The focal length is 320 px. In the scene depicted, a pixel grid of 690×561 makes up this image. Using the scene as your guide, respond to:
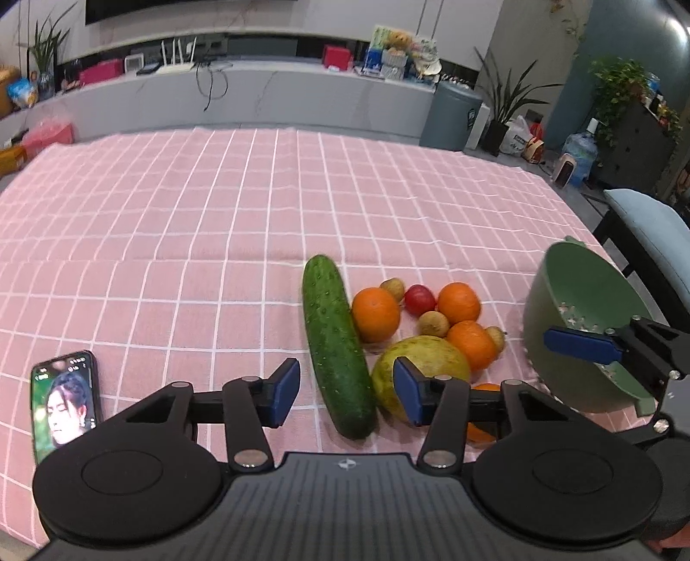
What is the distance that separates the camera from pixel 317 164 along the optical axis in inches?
17.44

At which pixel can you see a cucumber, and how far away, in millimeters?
(334, 345), 213 millimeters

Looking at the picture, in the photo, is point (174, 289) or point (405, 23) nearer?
point (174, 289)

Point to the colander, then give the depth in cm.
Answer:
(591, 291), 31.1 cm

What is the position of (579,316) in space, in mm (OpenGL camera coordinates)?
(291, -37, -326)

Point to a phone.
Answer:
(64,401)

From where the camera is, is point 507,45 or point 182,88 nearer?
point 182,88

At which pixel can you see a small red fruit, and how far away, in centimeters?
(418,298), 27.7 centimeters

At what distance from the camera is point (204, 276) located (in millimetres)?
273

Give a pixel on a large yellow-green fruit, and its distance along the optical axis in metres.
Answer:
[435,362], 0.188 metres

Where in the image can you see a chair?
(647, 224)

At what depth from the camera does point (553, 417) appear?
71mm

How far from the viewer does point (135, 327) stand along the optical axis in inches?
8.85

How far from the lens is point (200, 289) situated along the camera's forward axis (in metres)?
0.264

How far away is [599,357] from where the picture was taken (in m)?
0.146

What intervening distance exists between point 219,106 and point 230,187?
132.0 centimetres

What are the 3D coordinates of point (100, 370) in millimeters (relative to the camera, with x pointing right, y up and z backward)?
(-196, -66, -193)

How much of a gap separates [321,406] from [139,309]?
0.578 feet

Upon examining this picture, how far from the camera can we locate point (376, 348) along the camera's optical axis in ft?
0.850

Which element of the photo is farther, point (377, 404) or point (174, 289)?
point (174, 289)

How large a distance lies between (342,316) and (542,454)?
18.3cm

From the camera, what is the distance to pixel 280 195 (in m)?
0.376

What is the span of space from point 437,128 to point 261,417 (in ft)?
5.488
